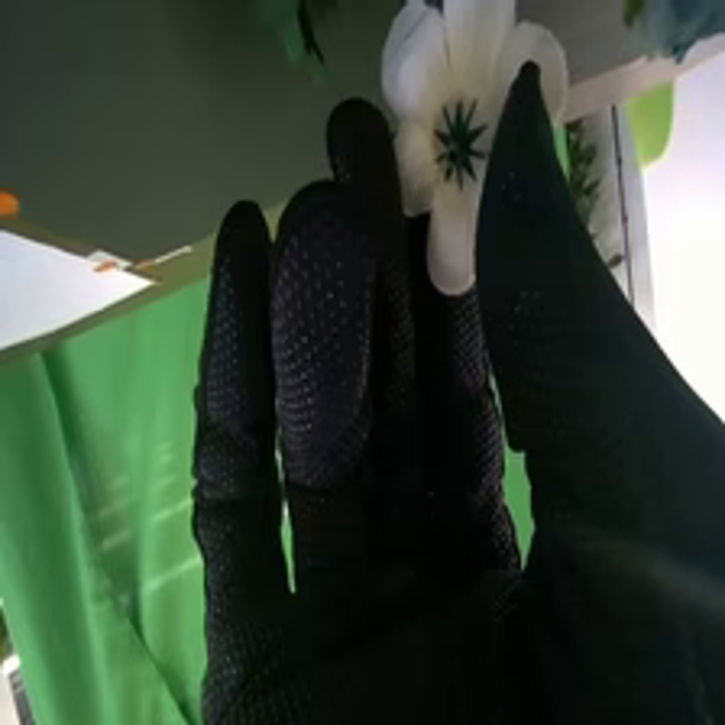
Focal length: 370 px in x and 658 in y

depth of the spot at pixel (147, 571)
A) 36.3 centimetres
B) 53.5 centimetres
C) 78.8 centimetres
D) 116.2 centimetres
D
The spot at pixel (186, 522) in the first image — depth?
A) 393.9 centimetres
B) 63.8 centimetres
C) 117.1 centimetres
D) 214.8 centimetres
C
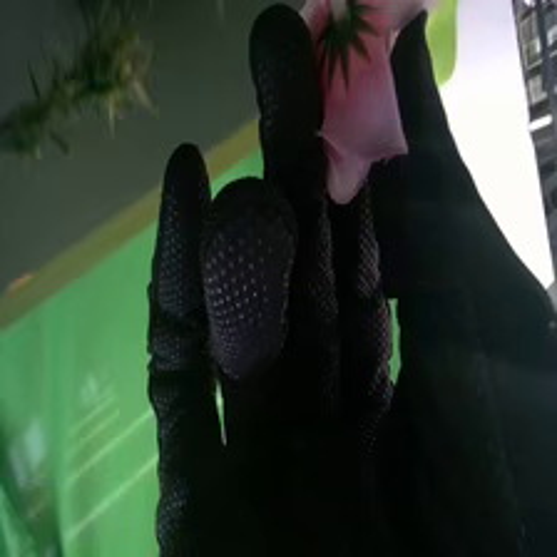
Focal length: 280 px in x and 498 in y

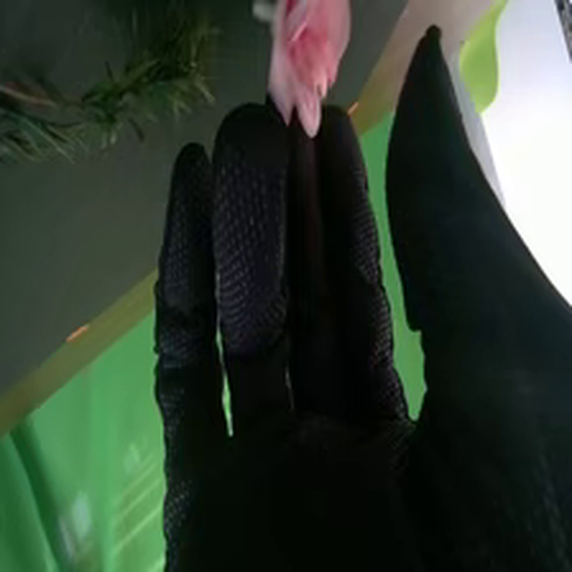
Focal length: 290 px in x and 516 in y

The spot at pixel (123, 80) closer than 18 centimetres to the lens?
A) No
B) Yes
B
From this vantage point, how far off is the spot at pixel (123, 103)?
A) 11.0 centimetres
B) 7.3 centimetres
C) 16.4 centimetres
B
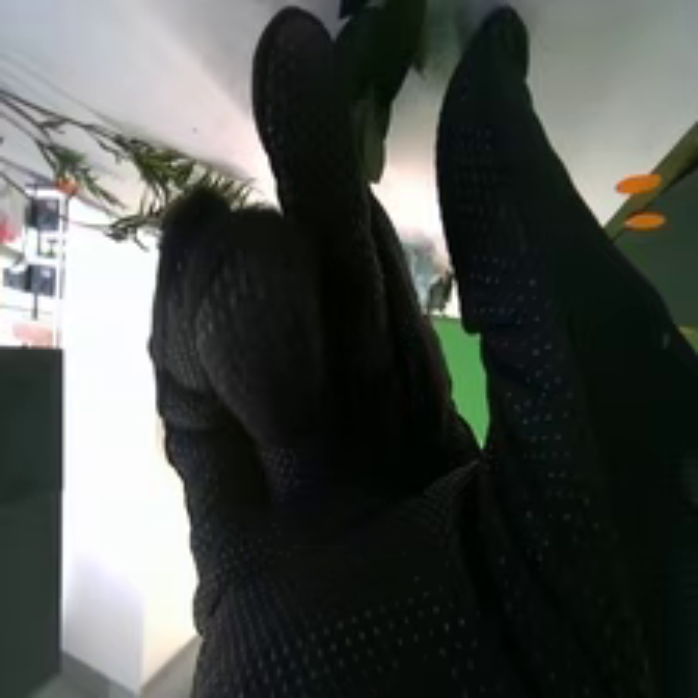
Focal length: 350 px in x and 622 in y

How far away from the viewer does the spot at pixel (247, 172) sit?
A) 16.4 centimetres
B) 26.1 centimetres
A
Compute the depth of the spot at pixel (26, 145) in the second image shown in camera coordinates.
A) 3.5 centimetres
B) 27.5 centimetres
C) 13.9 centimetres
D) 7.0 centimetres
D
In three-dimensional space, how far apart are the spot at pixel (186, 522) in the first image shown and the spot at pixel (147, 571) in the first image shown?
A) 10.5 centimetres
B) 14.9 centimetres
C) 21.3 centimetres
B
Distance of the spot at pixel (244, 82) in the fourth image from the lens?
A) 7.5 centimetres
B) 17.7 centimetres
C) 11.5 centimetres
C
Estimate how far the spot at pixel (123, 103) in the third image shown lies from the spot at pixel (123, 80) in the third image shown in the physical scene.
0.3 centimetres.
